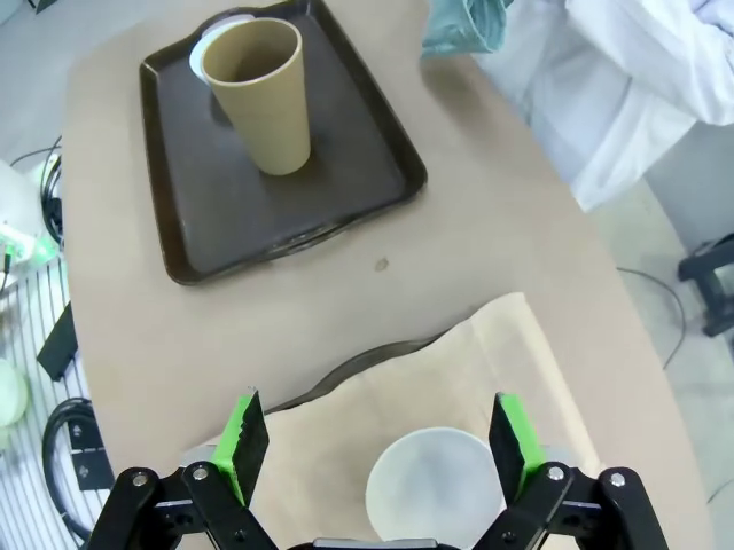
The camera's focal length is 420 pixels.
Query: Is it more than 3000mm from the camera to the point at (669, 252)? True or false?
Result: False
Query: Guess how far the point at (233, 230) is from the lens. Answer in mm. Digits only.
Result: 419
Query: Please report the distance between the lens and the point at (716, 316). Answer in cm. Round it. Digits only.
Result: 119
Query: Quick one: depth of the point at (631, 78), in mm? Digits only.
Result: 381
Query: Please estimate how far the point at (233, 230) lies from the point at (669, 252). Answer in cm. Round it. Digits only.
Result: 159
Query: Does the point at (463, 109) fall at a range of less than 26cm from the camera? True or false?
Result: False
